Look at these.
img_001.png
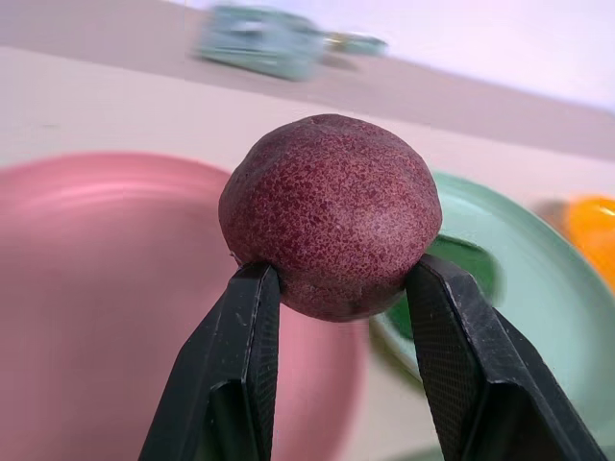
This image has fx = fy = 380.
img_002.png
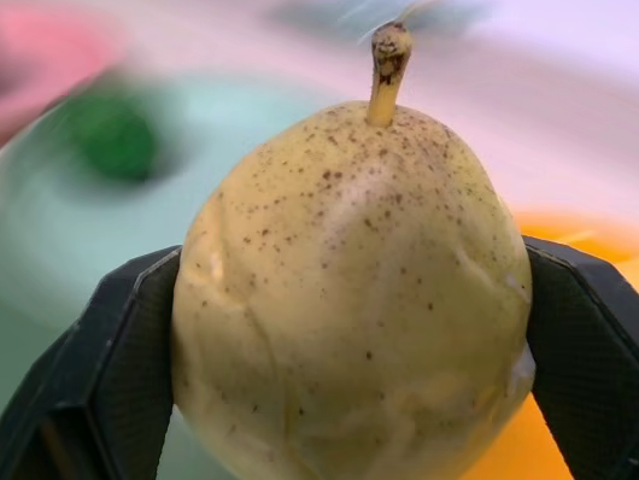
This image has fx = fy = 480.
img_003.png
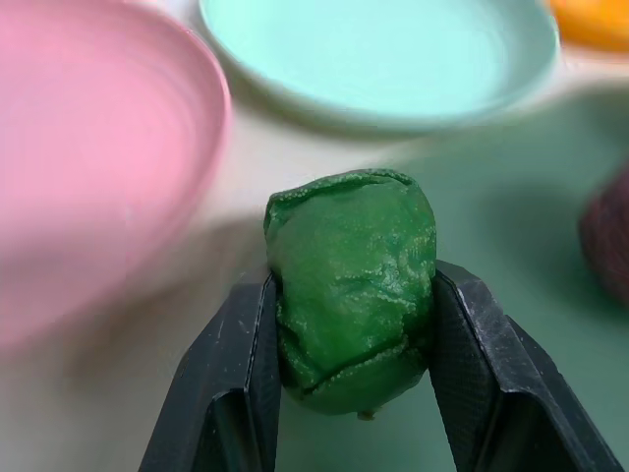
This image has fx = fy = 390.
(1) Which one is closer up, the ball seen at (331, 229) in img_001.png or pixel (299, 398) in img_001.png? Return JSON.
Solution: {"answer": "ball seen at (331, 229) in img_001.png"}
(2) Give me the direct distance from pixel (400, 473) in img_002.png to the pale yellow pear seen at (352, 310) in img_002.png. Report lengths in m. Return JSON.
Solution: {"answer_m": 0.028}
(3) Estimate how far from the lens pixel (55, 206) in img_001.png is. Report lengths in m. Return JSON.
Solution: {"answer_m": 0.183}
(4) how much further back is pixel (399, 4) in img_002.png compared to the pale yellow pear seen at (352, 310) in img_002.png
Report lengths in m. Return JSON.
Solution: {"answer_m": 0.418}
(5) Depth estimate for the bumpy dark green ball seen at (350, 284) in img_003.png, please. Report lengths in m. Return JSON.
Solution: {"answer_m": 0.074}
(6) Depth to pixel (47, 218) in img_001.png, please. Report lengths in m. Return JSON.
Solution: {"answer_m": 0.180}
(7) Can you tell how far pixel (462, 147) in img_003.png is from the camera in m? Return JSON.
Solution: {"answer_m": 0.184}
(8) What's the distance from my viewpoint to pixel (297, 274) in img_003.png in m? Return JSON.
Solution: {"answer_m": 0.078}
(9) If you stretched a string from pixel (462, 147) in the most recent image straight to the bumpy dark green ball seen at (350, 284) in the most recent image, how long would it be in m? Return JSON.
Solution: {"answer_m": 0.138}
